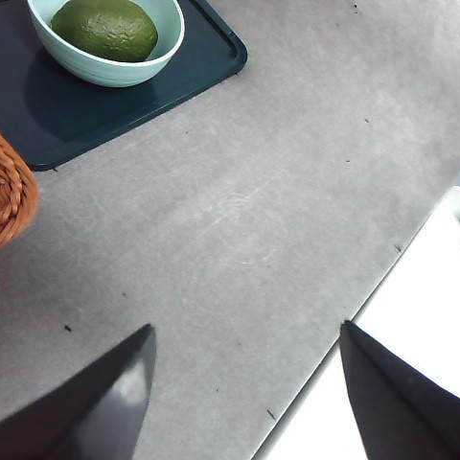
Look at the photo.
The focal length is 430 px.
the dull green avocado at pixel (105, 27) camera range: 343 millimetres
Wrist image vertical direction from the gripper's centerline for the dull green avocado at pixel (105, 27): Up
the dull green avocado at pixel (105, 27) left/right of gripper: Left
